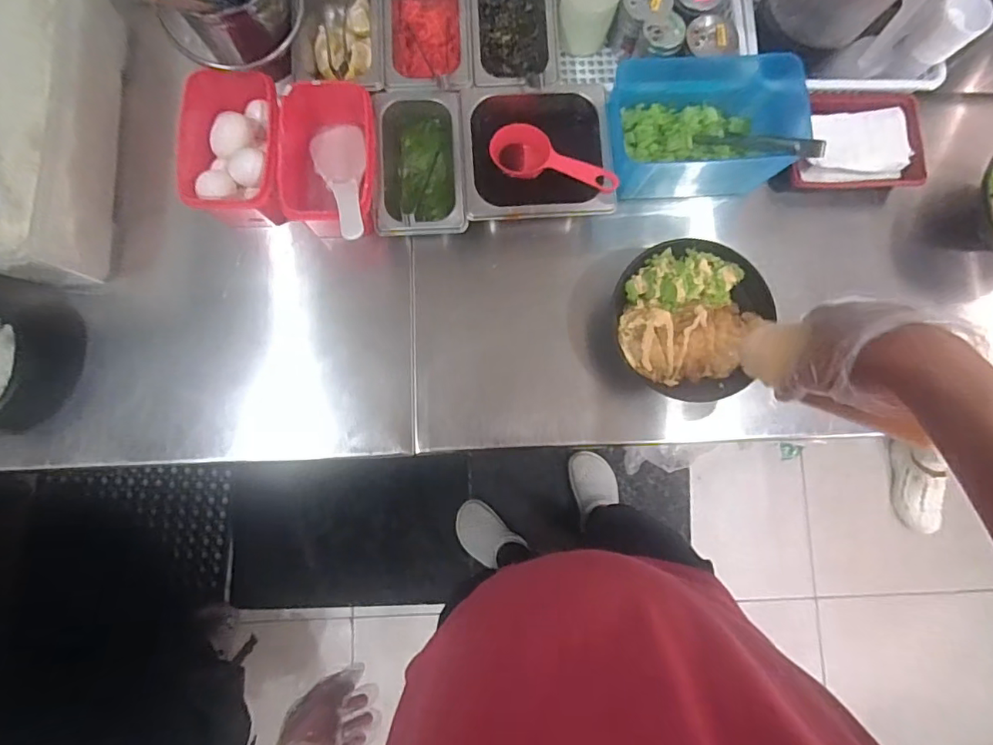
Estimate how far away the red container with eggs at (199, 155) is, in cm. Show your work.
Edges: (222, 70), (232, 222)
True span ≈ 18.1 cm
Span in the image = sqrt((232 - 222)^2 + (222 - 70)^2) = 152 px
Focal length ≈ 530 px
Depth = focal length * true span / span in the image = 530 * 18.1 / 152 = 63.1 cm
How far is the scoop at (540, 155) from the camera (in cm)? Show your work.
Edges: (489, 154), (616, 176)
True span ≈ 15.5 cm
Span in the image = sqrt((616 - 489)^2 + (176 - 154)^2) = 129 px
Depth = focal length * true span / span in the image = 530 * 15.5 / 129 = 63.7 cm
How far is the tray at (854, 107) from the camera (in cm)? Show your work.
Edges: (791, 169), (926, 169)
True span ≈ 17.5 cm
Span in the image = 926 - 791 = 135 px
Depth = focal length * true span / span in the image = 530 * 17.5 / 135 = 68.7 cm
